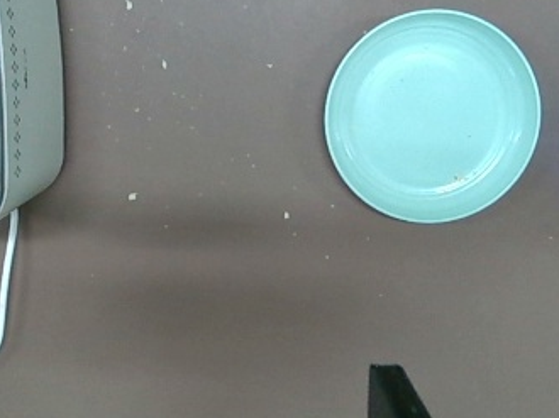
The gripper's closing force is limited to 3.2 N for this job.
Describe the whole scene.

A round, light turquoise plate lies at the upper right of a plain brown surface scattered with pale crumbs. Part of a light-coloured appliance with a white cord, which looks like a toaster, is at the left edge. A dark object, probably part of the gripper, pokes in at the bottom.

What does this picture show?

It shows a brown surface seen from above, with a turquoise plate, scattered crumbs and part of a pale appliance with a white cord.

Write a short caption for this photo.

A pale turquoise plate sits on a crumb-strewn brown surface.

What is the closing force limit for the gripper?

3.2 N

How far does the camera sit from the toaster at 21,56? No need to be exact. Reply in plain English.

About 20 inches from the camera.

